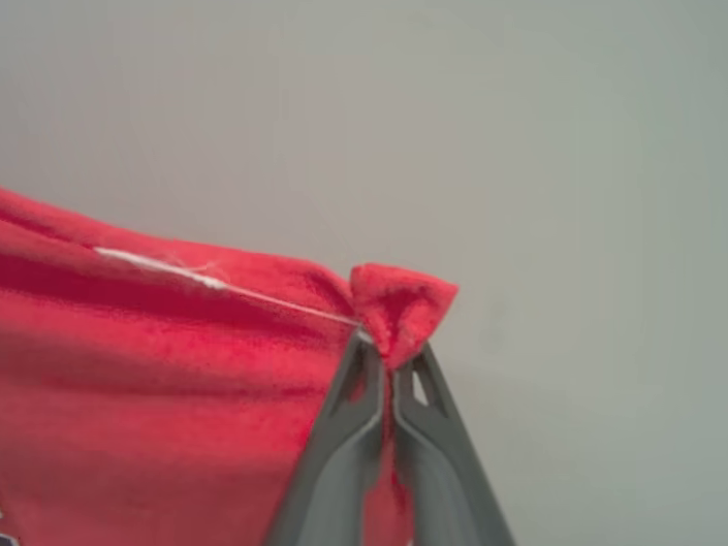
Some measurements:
- How far is the spot at 181,175 from me, looking through this camera?
- Around 24.2 cm.
- Is it the spot at 55,173 or the spot at 488,244 that's closer to the camera?
- Closer: the spot at 488,244
- does the spot at 122,132 exceed 10 cm in distance from the camera
True or false?
- True.
- Camera-to-spot at 162,114 range?
- Depth: 23.1 cm.
- Work out how far the spot at 358,255 is from the camera's viewpoint.
- About 23.2 cm from the camera.
- If I'm looking through this camera, how far away is the spot at 561,247?
- That's 20.5 cm.
- How far do you reckon the spot at 561,247 is from the spot at 122,132?
- Approximately 20.5 cm.
